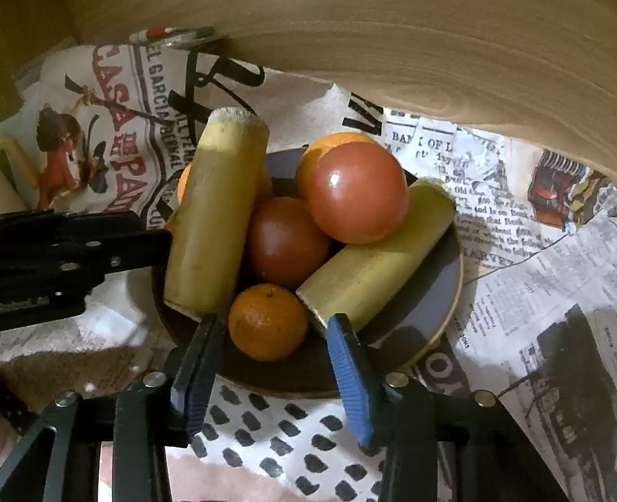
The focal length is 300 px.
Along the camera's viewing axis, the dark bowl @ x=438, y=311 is 147 millimetres out.
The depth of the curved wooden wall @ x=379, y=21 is 208 millimetres.
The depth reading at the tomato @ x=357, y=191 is 123 millimetres.
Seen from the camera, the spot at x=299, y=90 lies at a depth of 241 millimetres.
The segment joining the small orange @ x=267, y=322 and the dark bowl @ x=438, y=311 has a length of 88 millimetres.
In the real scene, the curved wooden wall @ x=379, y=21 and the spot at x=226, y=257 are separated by 242 millimetres, point to point.
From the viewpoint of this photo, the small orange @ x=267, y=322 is 131 millimetres away.
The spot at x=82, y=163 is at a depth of 254 millimetres.
